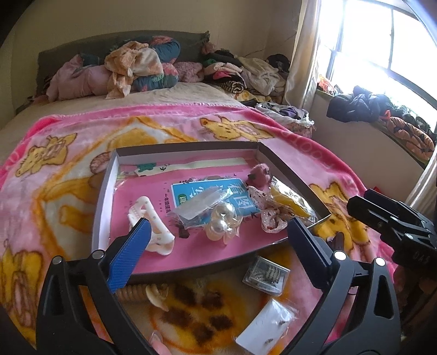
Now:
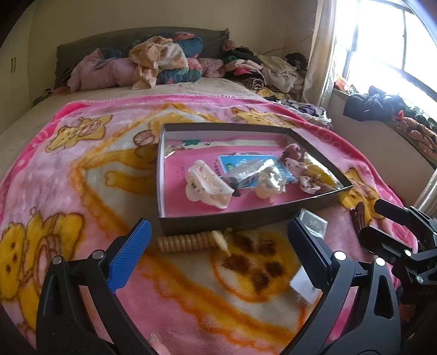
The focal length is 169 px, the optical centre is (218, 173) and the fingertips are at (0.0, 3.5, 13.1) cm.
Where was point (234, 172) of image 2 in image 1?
[182, 210]
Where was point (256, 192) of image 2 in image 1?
[206, 234]
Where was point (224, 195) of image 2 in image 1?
[163, 244]
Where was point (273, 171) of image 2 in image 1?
[225, 210]
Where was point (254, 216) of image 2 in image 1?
[193, 271]
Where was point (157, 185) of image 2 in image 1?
[95, 228]
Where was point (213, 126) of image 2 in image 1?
[170, 147]
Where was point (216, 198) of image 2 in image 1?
[156, 244]
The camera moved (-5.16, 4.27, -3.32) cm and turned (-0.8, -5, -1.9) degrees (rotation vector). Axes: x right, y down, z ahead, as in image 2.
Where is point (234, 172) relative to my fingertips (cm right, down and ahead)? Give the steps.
Match in image 1: (182, 210)
Lens distortion: small
Corrected for the turn = (182, 210) rotated by (0.8, 5, 1.9) degrees = (196, 206)
Parallax in x = 196 - 234 = -38 px
Pixels from centre = 196 - 218 = -22 px
Depth = (focal length * move right - pixels from centre * move ahead) / parallax = (169 * (-5.16) - (-22) * (-3.32)) / (-38) = (-872.04 - 73.04) / (-38) = -945.08 / (-38) = 24.9 cm
Right of the camera: about 2.5 cm
Down from the camera: about -0.1 cm
Offset = (right, down, depth) - fingertips = (2.5, -0.1, 24.9) - (0.0, 3.5, 13.1) = (2.5, -3.6, 11.8) cm
Is that point where the fingertips would close? no
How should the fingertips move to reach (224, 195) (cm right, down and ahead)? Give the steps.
Match in image 1: (163, 244)
Lens distortion: too large to triangulate
Depth by eye: about 19.2 cm
Right of the camera = (x - centre x) * depth / focal length = (224 - 218) * 19.2 / 169 = 0.7 cm
Down from the camera = (y - centre y) * depth / focal length = (195 - 173) * 19.2 / 169 = 2.5 cm
Offset = (right, down, depth) - fingertips = (0.7, 2.5, 19.2) - (0.0, 3.5, 13.1) = (0.7, -1.0, 6.1) cm
Is that point where the fingertips would close? no
